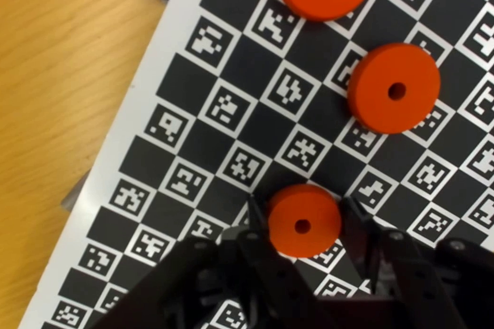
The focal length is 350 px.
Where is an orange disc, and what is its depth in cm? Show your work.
Location: (396, 78)
Endpoints: (362, 60), (425, 116)
Size in pixels = √((425 - 362)² + (116 - 60)²) = 84 px
True size ≈ 3.6 cm
Distance = focal length × true size / size in pixels = 350 × 3.6 / 84 = 15.0 cm
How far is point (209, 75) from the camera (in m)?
0.146
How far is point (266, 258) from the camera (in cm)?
10.7
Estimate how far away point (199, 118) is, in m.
0.153
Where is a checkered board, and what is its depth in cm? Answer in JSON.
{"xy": [233, 126], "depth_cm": 15.5}
